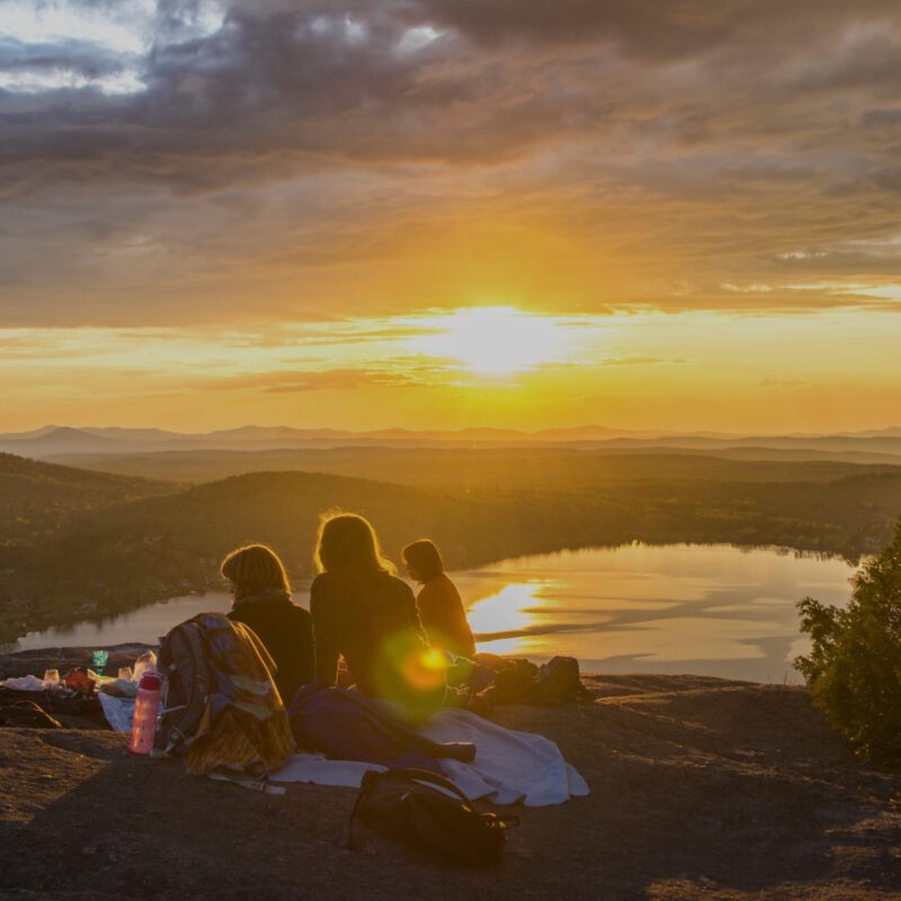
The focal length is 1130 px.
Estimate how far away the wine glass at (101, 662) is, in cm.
1229.3
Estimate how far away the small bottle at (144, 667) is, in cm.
991.4
